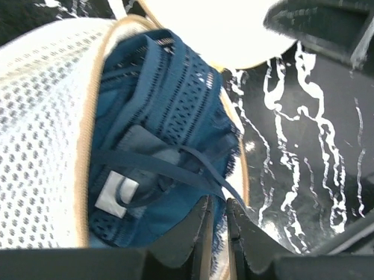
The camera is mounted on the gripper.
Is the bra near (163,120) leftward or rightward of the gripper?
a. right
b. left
b

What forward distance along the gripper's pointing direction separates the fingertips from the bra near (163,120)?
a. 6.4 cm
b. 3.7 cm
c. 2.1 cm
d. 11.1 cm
b

